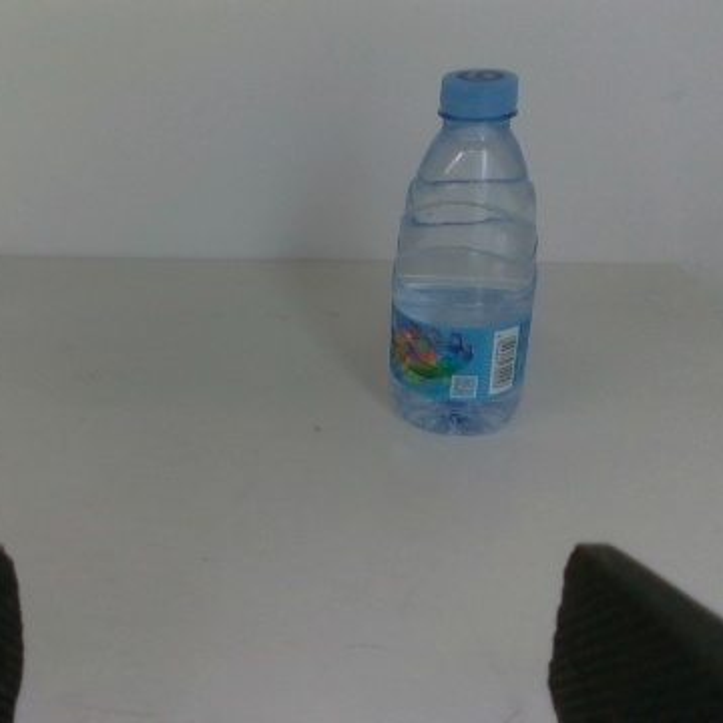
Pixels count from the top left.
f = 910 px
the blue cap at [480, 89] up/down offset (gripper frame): 5 cm up.
